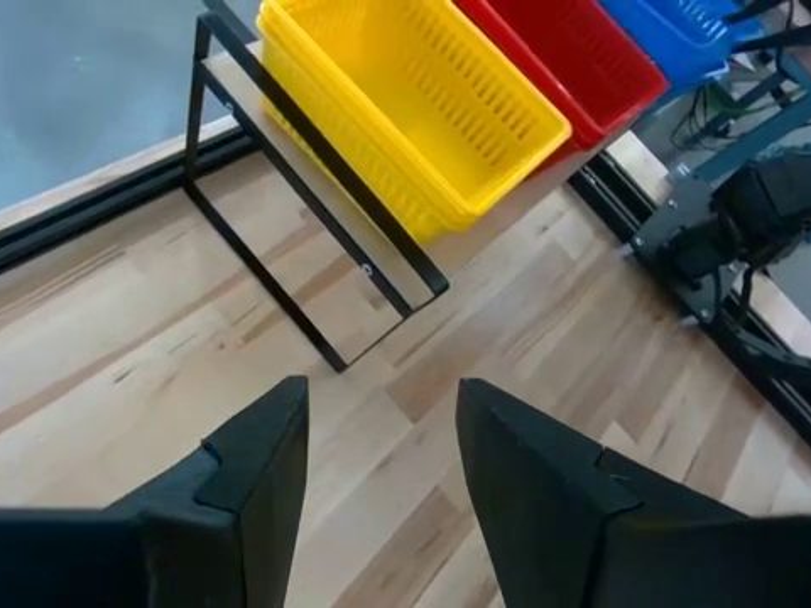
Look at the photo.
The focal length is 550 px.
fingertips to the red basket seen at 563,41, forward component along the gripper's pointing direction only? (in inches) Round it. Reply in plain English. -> 15 inches.
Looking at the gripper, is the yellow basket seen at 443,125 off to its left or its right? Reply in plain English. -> Hmm, right.
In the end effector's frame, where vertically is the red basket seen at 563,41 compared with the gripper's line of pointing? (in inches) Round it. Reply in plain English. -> Go 4 inches up.
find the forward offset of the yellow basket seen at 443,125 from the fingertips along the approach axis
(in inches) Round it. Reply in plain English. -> I'd say 11 inches.
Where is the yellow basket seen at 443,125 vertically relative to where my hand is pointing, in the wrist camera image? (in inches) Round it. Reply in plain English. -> Should be 2 inches up.
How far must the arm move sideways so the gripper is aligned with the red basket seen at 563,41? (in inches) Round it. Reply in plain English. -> It's 7 inches right.
